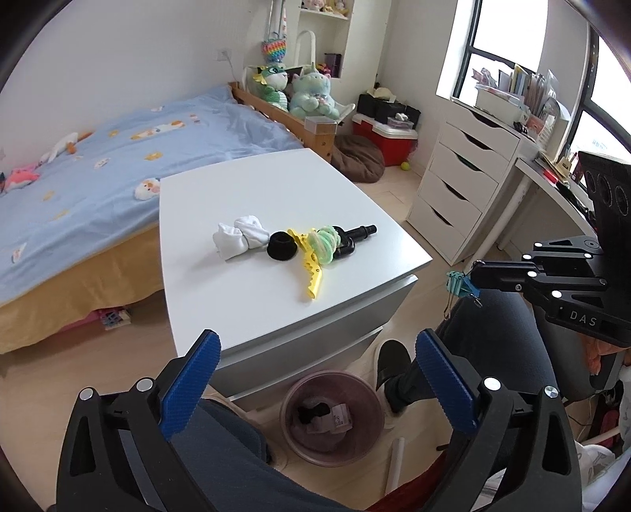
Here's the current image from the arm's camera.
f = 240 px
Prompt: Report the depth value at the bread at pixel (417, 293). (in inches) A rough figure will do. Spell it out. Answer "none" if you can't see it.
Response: none

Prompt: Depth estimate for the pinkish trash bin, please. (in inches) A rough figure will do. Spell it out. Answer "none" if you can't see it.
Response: Twenty-one inches.

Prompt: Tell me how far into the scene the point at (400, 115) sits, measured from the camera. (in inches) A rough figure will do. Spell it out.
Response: Fifty-two inches.

